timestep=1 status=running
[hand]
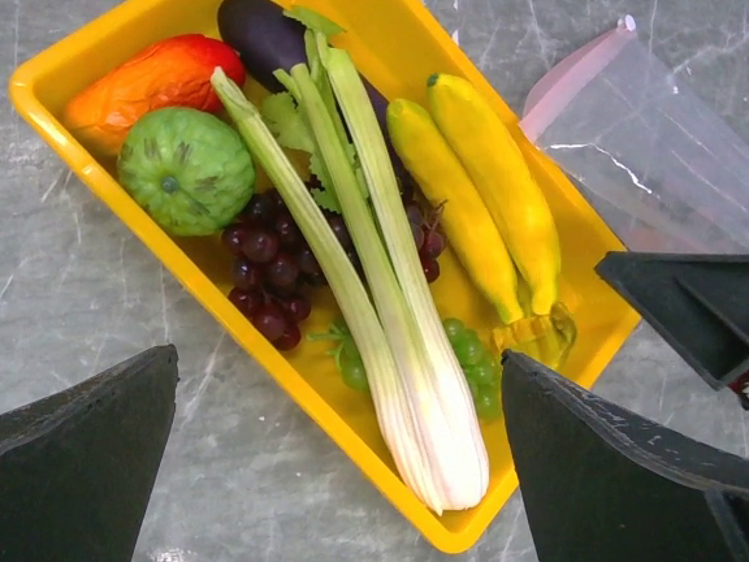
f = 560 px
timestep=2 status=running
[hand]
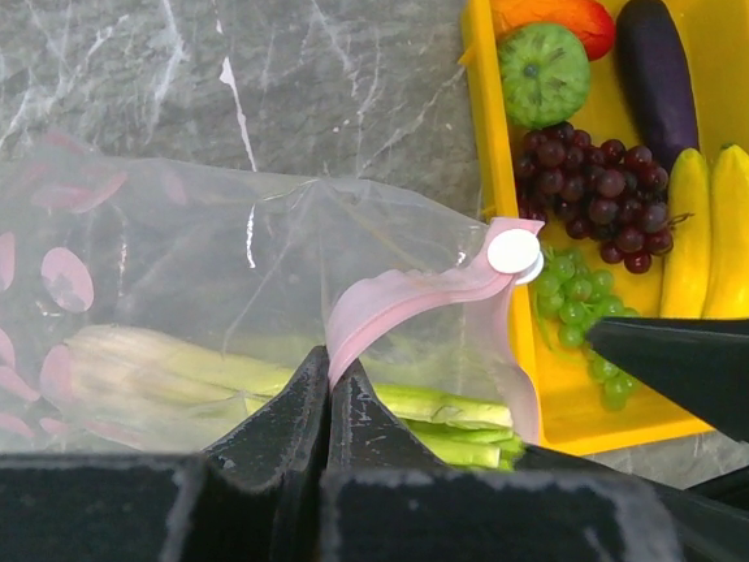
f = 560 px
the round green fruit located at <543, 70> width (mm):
60
